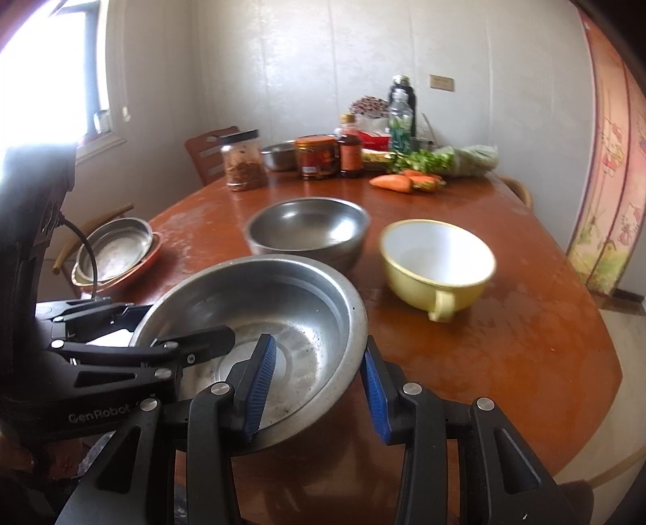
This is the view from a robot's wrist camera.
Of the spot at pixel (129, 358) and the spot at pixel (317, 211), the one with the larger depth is the spot at pixel (317, 211).
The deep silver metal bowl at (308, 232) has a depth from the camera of ten inches.
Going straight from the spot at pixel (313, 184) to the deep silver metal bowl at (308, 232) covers twelve inches.
